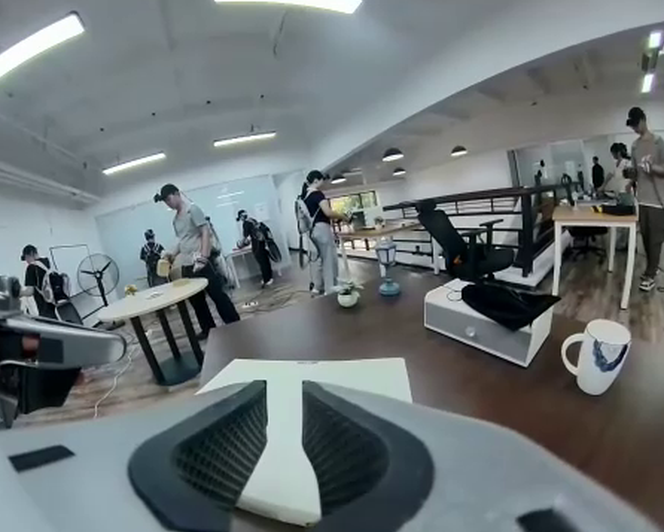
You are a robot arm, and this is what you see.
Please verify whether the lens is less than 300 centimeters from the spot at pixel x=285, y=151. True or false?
False.
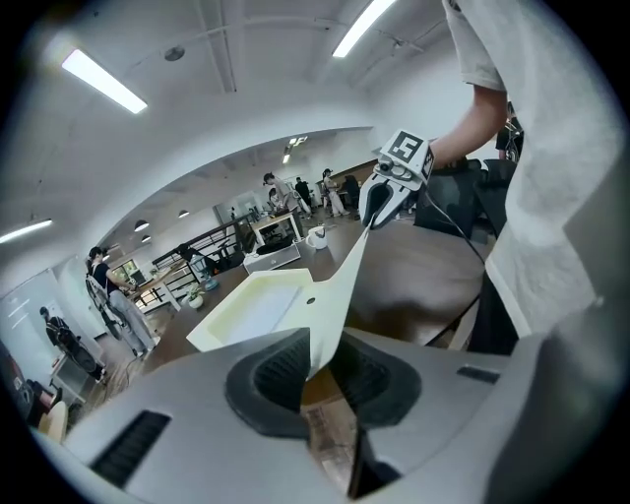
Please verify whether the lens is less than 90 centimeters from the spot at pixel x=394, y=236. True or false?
True.
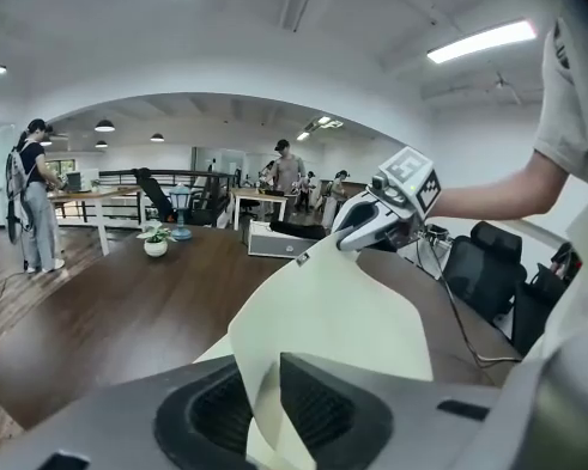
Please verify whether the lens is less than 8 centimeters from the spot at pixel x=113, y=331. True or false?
False.
